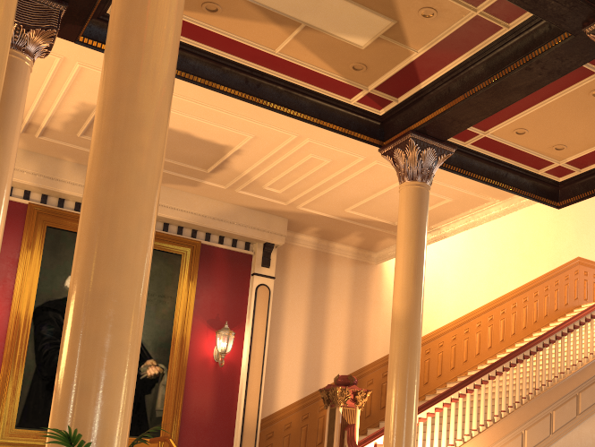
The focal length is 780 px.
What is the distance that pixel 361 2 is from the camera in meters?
7.32

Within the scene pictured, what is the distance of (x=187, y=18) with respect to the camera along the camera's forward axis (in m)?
7.88

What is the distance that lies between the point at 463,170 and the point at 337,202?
2.89 metres

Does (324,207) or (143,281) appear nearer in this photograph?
(143,281)

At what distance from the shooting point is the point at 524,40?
736 centimetres

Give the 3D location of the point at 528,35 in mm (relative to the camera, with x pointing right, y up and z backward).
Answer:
(2120, 1743, -7314)

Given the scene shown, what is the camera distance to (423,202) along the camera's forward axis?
887 cm

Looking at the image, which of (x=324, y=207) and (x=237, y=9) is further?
(x=324, y=207)

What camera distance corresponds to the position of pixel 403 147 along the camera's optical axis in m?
9.00

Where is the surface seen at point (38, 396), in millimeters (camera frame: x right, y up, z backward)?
(-3527, -2414, -11180)

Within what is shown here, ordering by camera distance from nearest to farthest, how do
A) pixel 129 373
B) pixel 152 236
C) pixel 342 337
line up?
pixel 129 373, pixel 152 236, pixel 342 337

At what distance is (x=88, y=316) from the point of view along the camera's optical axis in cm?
369

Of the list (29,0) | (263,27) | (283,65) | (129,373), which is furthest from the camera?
(283,65)

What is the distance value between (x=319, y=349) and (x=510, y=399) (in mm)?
4094

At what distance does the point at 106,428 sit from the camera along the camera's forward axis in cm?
356

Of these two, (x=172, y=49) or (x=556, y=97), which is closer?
(x=172, y=49)

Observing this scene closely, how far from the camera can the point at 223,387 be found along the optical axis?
1242 centimetres

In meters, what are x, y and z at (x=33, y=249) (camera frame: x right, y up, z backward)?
(-3.66, -0.41, -11.65)

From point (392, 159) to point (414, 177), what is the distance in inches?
16.5

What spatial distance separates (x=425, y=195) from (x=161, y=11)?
5.19 m

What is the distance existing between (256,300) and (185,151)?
297 cm

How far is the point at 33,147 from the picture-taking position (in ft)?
37.8

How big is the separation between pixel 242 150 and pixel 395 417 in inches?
177
